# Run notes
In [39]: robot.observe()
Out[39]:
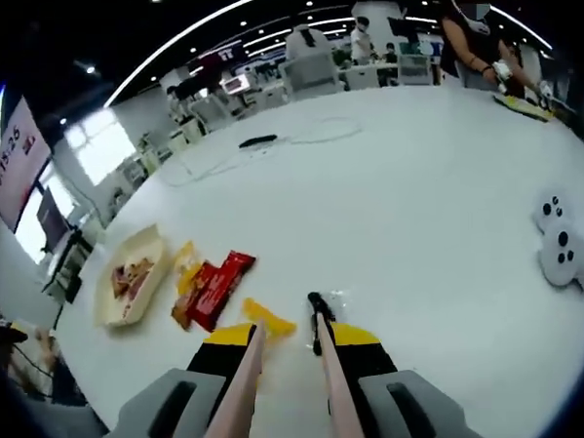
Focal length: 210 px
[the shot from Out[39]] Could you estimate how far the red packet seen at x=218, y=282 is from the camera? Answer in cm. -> 20.1
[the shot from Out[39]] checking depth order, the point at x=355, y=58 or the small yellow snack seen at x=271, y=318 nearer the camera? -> small yellow snack seen at x=271, y=318
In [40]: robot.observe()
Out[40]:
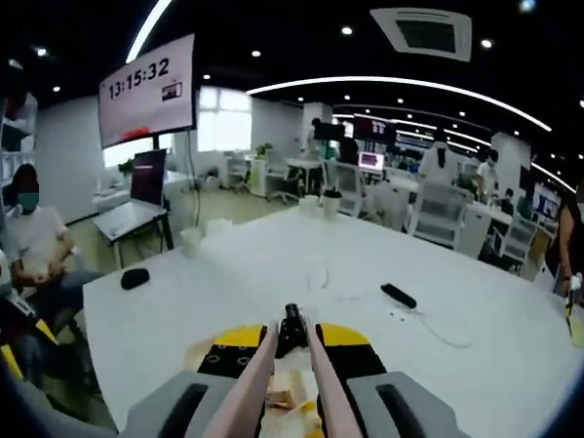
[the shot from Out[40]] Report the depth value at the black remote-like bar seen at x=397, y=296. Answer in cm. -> 47.2
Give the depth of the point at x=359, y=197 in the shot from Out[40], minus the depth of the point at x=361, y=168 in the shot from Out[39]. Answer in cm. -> 162.2
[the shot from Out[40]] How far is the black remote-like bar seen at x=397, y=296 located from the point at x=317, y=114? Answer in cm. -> 625.6
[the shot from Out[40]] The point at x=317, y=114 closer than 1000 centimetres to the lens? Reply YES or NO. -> YES.
